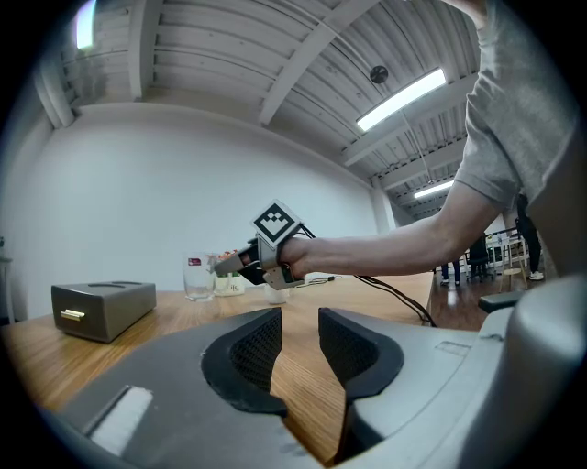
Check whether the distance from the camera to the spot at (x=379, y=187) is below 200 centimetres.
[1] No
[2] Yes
1
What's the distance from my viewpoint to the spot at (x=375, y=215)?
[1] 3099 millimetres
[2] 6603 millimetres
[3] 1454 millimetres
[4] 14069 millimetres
1
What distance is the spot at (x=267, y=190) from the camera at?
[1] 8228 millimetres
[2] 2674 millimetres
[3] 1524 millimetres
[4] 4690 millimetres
3
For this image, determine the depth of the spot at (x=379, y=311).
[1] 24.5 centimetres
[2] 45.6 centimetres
1
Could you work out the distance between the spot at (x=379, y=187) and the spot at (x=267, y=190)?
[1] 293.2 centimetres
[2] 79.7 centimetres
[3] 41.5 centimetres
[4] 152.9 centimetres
1
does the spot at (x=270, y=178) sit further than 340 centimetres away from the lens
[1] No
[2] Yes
1
